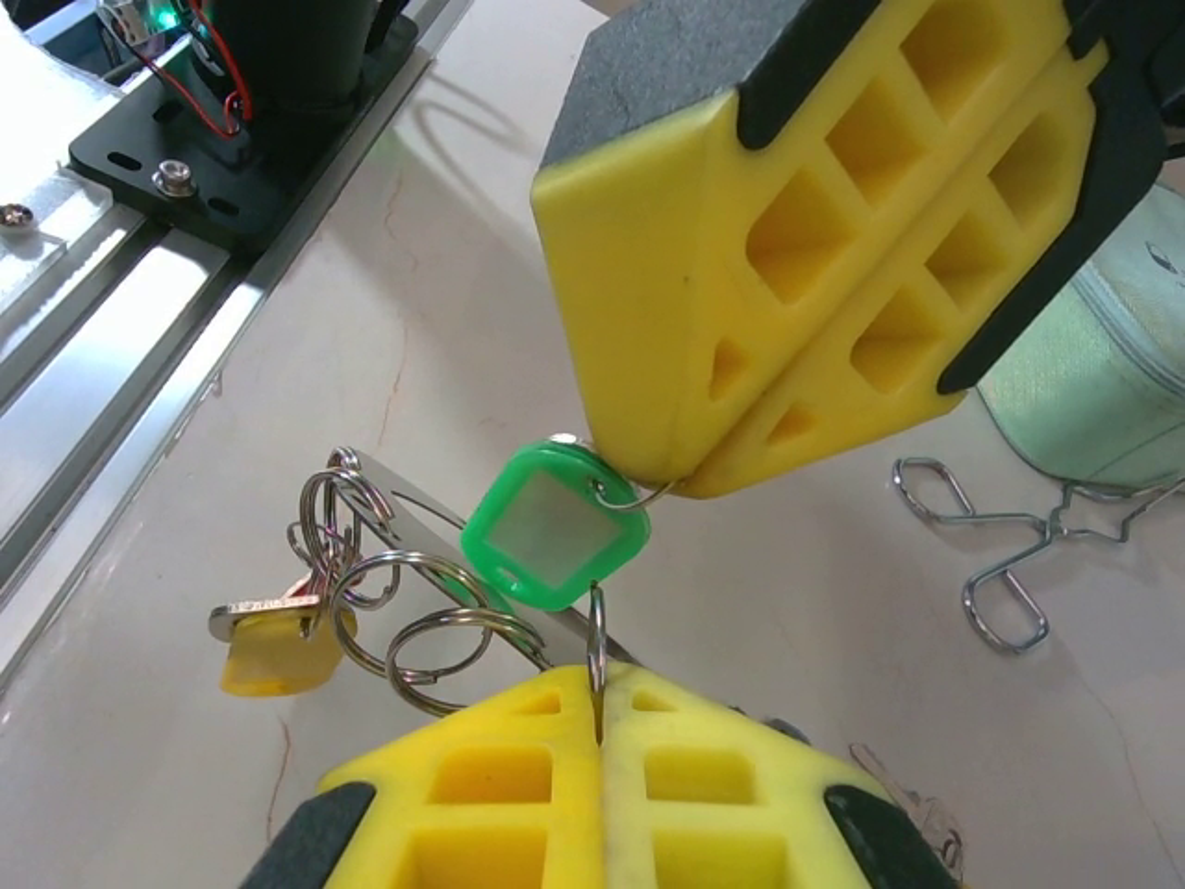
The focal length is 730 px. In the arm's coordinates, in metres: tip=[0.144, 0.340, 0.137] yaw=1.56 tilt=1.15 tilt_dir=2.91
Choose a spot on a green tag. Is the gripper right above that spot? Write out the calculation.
Green tag: at (552, 538)
Spot straight below the gripper: (380, 836)
Error right in the image ≈ -0.010 m, ignoring height (the point only appears right of the landing spot because of the viewpoint)
Error up in the image ≈ 0.019 m
Image right, in the arm's axes = (cos(yaw), sin(yaw)) = (cos(1.56), sin(1.56)) = (0.011, 1.000)
Image up, in the arm's axes = (-sin(yaw), cos(yaw)) = (-1.000, 0.011)
Move = error right · image right + error up · image up = -0.010 · (0.011, 1.000) + 0.019 · (-1.000, 0.011) = (-0.019, -0.010) m
Target = tip + move = (0.144, 0.340) + (-0.019, -0.010) = (0.125, 0.330) m
Distance to move = √((-0.019)² + (-0.010)²) = 0.021 m
Lined up (within 0.02 m)? 0.021 ≥ 0.02, so no
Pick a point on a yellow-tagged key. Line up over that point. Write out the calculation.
Yellow-tagged key: at (278, 649)
Spot straight below the gripper: (380, 836)
Error right in the image ≈ -0.037 m
Error up in the image ≈ 0.025 m
Image right, in the arm's axes = (cos(yaw), sin(yaw)) = (cos(1.56), sin(1.56)) = (0.011, 1.000)
Image up, in the arm's axes = (-sin(yaw), cos(yaw)) = (-1.000, 0.011)
Move = error right · image right + error up · image up = -0.037 · (0.011, 1.000) + 0.025 · (-1.000, 0.011) = (-0.025, -0.037) m
Target = tip + move = (0.144, 0.340) + (-0.025, -0.037) = (0.119, 0.303) m
Distance to move = √((-0.025)² + (-0.037)²) = 0.045 m
Lined up before the move (within 0.02 m)? 0.045 ≥ 0.02, so no
